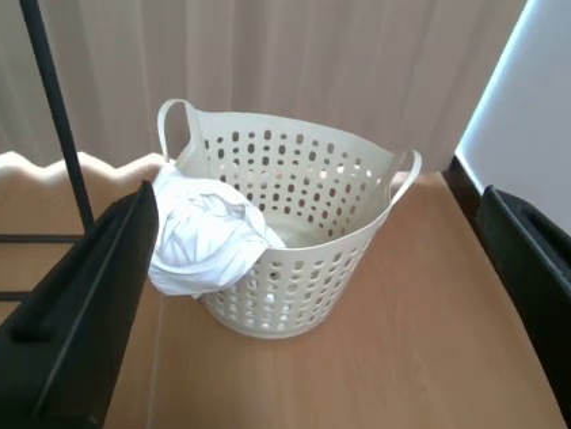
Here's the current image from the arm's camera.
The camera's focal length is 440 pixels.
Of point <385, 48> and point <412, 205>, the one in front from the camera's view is point <385, 48>.
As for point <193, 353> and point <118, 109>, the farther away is point <118, 109>.
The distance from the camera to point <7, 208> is 1.061 m.
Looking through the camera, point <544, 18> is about 0.951 m away.
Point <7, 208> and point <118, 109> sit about 0.363 m from each other.
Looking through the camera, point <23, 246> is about 0.987 m away.
